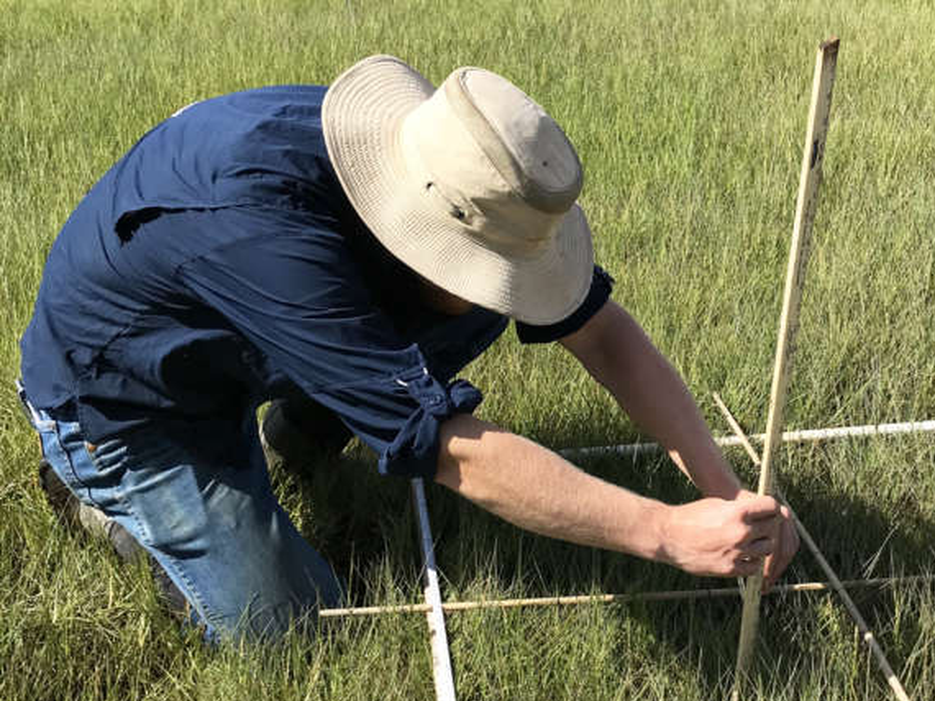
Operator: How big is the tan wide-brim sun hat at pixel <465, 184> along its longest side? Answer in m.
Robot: 0.385 metres
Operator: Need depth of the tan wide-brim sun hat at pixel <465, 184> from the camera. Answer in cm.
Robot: 168.2 centimetres
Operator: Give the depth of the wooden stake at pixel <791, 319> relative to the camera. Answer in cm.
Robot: 169.3 centimetres
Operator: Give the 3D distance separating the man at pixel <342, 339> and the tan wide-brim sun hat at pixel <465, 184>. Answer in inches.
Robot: 9.1 inches
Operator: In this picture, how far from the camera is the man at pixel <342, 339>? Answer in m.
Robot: 1.728 metres
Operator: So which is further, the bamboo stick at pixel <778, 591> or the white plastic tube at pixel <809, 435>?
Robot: The white plastic tube
